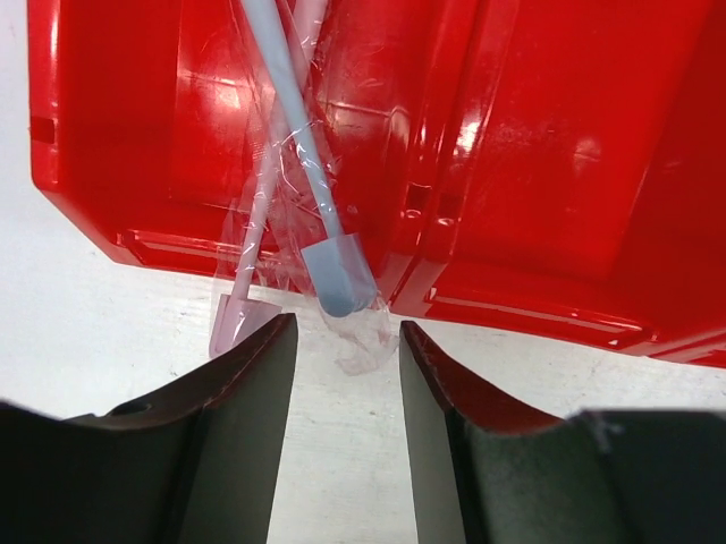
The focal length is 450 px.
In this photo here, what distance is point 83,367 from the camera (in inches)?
9.45

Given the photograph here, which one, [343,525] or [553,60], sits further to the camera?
[343,525]

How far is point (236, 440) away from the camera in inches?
3.30

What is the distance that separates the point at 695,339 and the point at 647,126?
96 millimetres

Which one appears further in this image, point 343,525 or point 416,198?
point 343,525

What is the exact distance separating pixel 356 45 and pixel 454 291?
0.369 feet

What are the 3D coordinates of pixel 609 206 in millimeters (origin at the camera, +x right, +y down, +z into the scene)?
(117, -33, 208)

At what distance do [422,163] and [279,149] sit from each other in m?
0.051

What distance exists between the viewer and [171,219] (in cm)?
18.6

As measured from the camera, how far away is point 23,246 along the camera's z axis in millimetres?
220

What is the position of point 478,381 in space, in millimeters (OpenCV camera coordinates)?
(24, 21, 91)

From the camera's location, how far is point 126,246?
0.174 m

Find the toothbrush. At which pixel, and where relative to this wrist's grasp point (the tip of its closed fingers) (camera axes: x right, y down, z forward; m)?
(304, 142), offset (-0.013, -0.060, -0.008)

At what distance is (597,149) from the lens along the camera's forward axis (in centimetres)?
20.2

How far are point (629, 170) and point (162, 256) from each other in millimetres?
210

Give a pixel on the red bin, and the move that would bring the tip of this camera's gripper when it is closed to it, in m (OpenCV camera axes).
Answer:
(545, 170), offset (0.090, -0.066, 0.055)

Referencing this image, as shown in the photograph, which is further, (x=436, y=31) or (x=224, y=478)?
(x=436, y=31)

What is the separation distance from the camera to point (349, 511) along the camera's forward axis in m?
0.268

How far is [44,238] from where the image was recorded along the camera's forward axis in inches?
8.61
